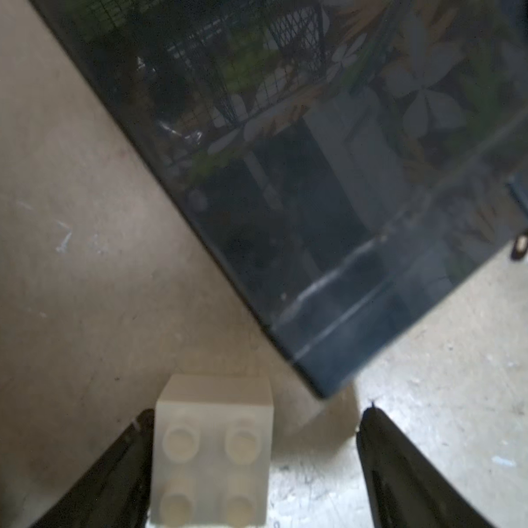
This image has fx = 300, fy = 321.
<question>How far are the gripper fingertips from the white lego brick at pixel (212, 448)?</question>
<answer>2.2 centimeters</answer>
